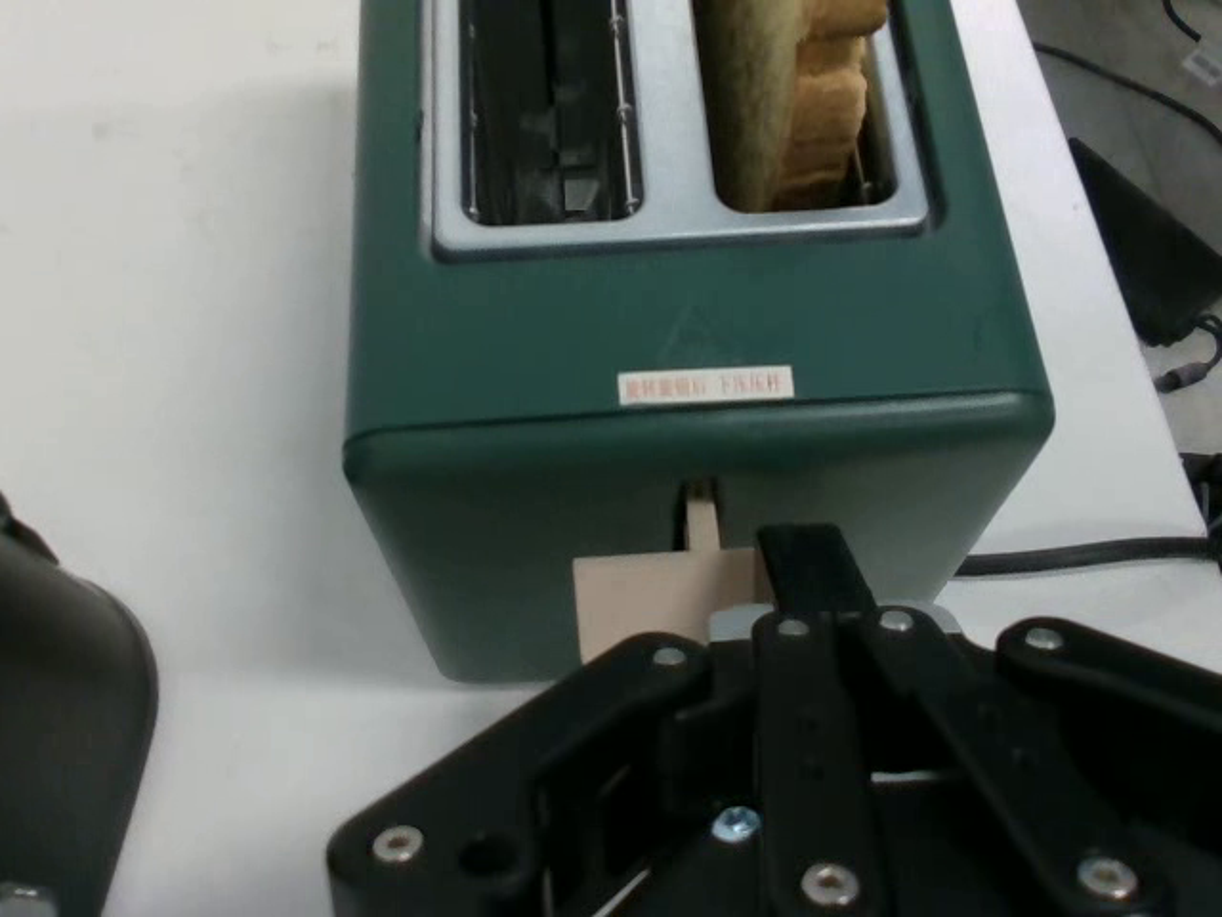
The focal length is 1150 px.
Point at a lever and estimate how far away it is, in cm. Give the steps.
Position in the image: (640, 602)
Edge pixels: (579, 639), (726, 549)
Apparent span = √((726 - 579)² + (639 - 549)²) = 172 px
Physical span ≈ 3.0 cm
Depth = focal length × physical span / apparent span = 1150 × 3.0 / 172 = 20.1 cm
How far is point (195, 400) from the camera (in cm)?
37.7
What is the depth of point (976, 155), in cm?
21.8
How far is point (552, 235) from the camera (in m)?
0.202
